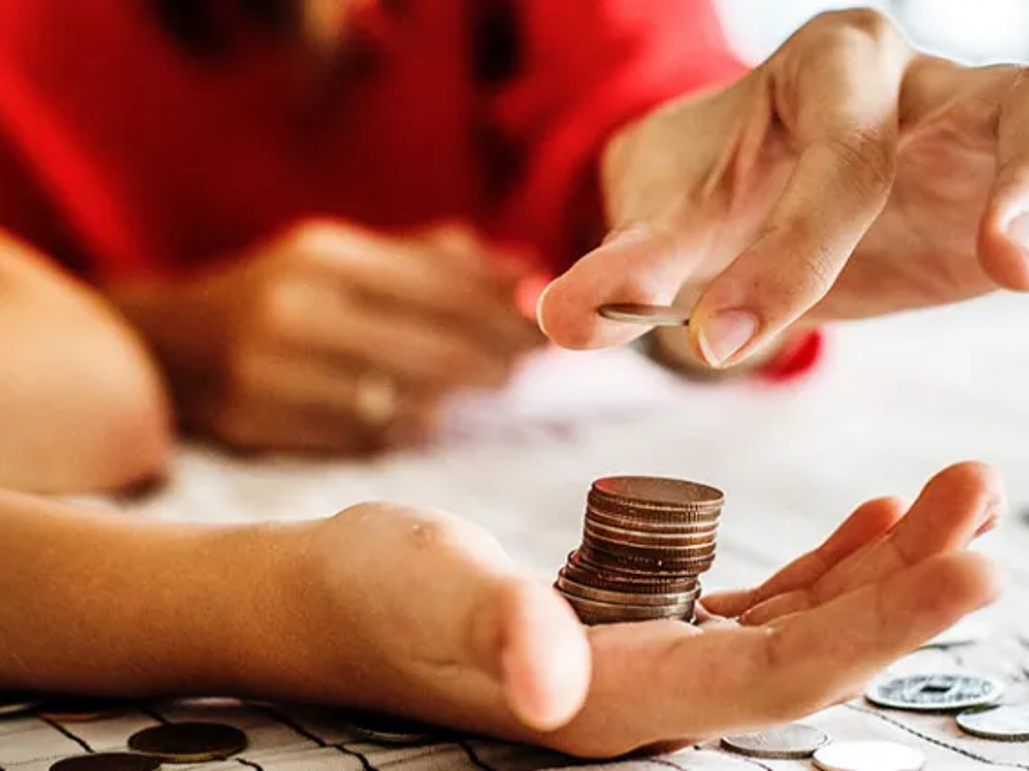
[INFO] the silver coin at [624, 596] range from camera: 422 millimeters
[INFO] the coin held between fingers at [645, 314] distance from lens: 430 millimeters
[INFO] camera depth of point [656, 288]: 445 millimeters
